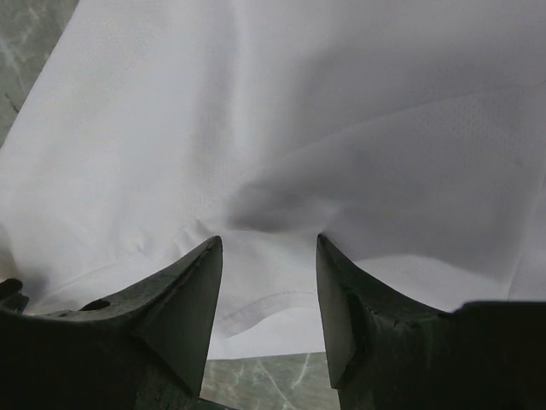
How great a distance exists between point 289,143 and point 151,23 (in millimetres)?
68

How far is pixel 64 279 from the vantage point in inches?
12.22

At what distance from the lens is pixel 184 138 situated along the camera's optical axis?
0.15 metres

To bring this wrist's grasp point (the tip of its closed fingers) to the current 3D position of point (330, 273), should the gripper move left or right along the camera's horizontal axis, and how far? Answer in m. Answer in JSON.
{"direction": "right", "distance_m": 0.021}

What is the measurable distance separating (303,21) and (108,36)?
81 mm

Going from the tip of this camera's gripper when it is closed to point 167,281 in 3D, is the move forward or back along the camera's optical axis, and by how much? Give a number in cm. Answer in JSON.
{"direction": "back", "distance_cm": 5.6}

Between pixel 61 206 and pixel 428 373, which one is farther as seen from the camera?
pixel 61 206

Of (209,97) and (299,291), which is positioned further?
(299,291)

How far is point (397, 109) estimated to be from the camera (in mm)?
114

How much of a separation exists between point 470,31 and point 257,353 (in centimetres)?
25.2

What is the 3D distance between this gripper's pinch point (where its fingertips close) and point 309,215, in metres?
0.02

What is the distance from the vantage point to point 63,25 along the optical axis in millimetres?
137

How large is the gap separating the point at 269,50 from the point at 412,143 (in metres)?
0.06

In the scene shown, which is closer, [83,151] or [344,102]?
[344,102]

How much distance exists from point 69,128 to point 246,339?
7.26 inches

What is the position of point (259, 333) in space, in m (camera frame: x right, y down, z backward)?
(-0.014, 0.094, -0.242)

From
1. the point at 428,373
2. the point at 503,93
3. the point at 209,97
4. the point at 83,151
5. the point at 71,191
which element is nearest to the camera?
the point at 428,373

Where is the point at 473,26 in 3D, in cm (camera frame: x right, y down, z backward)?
(5.5, -5.0, -9.3)

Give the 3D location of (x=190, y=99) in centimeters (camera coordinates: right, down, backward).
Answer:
(-3.7, -4.3, -14.0)

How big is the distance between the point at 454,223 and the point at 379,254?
0.04 metres

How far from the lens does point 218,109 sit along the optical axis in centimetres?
13.8

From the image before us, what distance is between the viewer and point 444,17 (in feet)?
0.31

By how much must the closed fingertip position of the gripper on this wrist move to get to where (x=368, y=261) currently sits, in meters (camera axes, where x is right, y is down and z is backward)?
(0.047, 0.009, -0.009)

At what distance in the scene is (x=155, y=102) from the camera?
14.7 cm

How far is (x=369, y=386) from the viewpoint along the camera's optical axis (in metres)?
0.07

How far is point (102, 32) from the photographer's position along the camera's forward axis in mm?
133

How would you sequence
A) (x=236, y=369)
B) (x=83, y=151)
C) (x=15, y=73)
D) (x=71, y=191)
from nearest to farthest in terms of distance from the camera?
(x=15, y=73) < (x=83, y=151) < (x=71, y=191) < (x=236, y=369)
